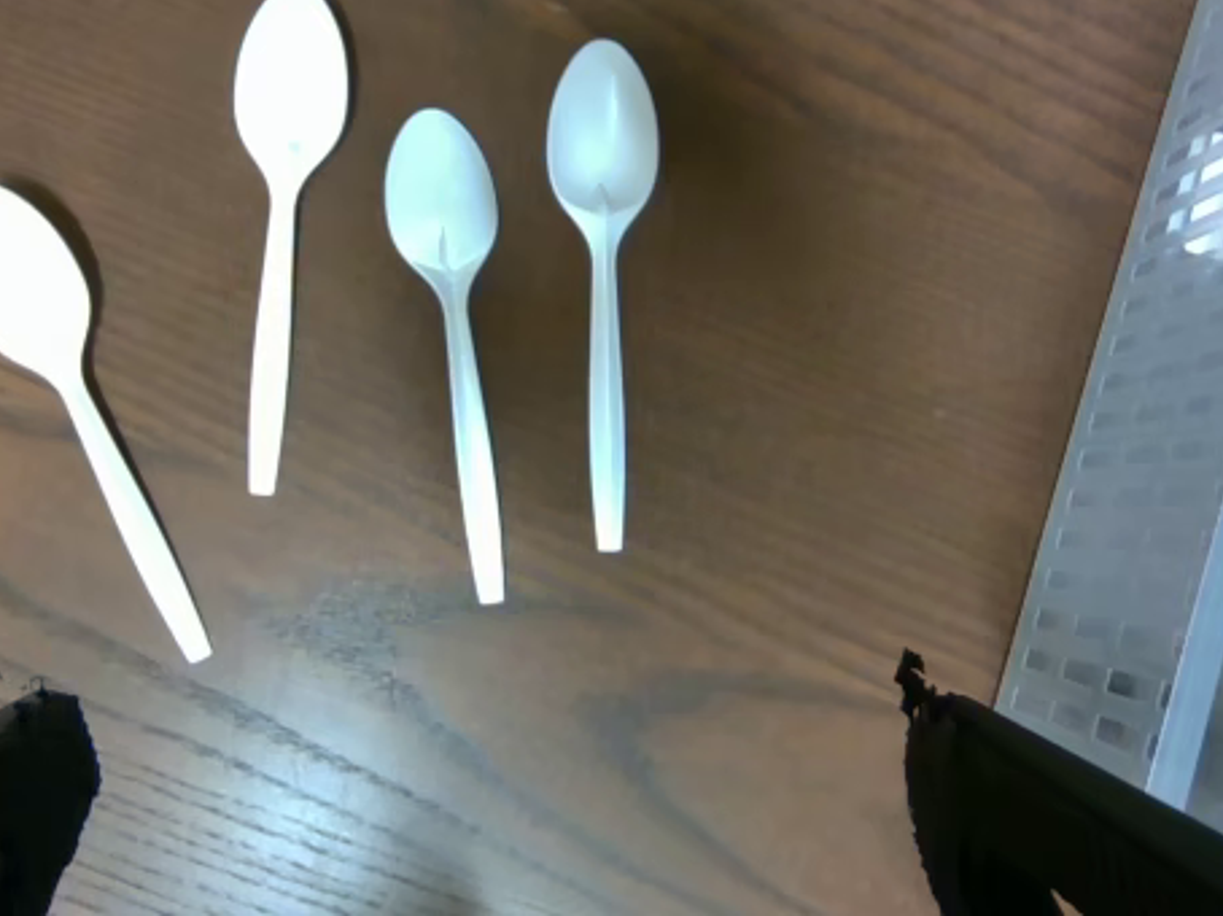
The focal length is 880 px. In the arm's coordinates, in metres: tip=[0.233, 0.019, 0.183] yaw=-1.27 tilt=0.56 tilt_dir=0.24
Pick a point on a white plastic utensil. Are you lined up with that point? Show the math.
White plastic utensil: at (294, 68)
Where the gripper would land: (462, 593)
Offset right in the image ≈ -0.059 m
Offset up in the image ≈ 0.173 m
Image right, in the arm's axes = (cos(yaw), sin(yaw)) = (cos(-1.27), sin(-1.27)) = (0.296, -0.955)
Image up, in the arm's axes = (-sin(yaw), cos(yaw)) = (0.955, 0.296)
Move = offset right * image right + offset up * image up = -0.059 * (0.296, -0.955) + 0.173 * (0.955, 0.296) = (0.148, 0.108) m
Target = tip + move = (0.233, 0.019) + (0.148, 0.108) = (0.381, 0.127) m
Distance to move = sqrt(0.148^2 + 0.108^2) = 0.183 m
Lined up (within 0.02 m)? 0.183 >= 0.02, so no
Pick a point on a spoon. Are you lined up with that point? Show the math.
Spoon: at (17, 273)
Where the gripper would land: (462, 593)
Offset right in the image ≈ -0.147 m
Offset up in the image ≈ 0.101 m
Image right, in the arm's axes = (cos(yaw), sin(yaw)) = (cos(-1.27), sin(-1.27)) = (0.296, -0.955)
Image up, in the arm's axes = (-sin(yaw), cos(yaw)) = (0.955, 0.296)
Move = offset right * image right + offset up * image up = -0.147 * (0.296, -0.955) + 0.101 * (0.955, 0.296) = (0.053, 0.170) m
Target = tip + move = (0.233, 0.019) + (0.053, 0.170) = (0.286, 0.189) m
Distance to move = sqrt(0.053^2 + 0.170^2) = 0.178 m
Lined up (within 0.02 m)? 0.178 >= 0.02, so no
